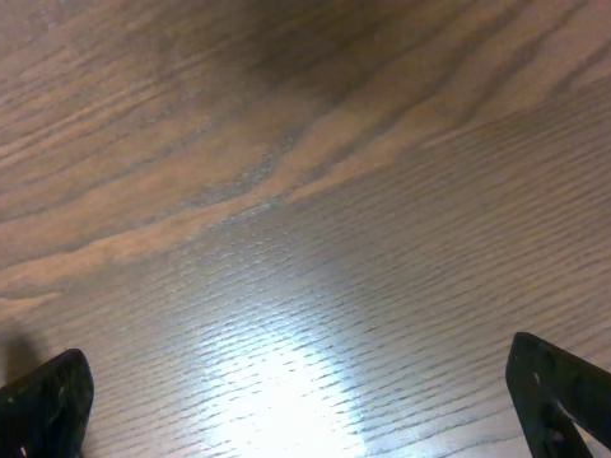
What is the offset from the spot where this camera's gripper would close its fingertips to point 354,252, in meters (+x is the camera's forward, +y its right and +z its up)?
(0.125, 0.030, 0.022)

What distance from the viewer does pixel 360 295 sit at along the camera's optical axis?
222mm

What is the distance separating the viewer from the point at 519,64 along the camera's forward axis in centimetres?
20.7

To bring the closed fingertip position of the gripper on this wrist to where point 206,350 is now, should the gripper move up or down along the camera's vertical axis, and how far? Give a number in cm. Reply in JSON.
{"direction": "down", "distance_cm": 3.3}

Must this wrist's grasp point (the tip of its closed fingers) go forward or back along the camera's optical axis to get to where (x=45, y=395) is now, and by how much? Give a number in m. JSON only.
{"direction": "back", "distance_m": 0.019}

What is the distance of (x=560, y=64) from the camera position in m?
0.206

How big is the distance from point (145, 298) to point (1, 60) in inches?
5.86

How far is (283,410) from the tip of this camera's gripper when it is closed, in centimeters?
15.2

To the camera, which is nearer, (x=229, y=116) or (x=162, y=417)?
(x=229, y=116)

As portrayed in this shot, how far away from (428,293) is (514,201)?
0.064 metres

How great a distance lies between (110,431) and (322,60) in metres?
0.240

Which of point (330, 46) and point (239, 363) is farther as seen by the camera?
point (239, 363)

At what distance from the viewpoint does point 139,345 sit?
9.00 inches

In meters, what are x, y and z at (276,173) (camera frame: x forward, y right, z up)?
(0.216, -0.015, 0.029)

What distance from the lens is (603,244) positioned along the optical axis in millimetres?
216

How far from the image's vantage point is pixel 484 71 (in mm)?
207

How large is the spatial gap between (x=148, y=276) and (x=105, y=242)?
0.030 meters

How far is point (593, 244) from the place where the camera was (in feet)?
0.708

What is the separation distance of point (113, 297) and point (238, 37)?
0.508 feet

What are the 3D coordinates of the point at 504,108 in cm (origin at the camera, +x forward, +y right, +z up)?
(20.9, 9.9, 6.0)

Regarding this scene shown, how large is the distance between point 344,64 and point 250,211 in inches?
3.51

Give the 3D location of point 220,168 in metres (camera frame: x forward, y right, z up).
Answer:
(0.216, -0.045, 0.032)

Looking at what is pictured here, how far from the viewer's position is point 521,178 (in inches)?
8.38

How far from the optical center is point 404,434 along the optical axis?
9.08 inches
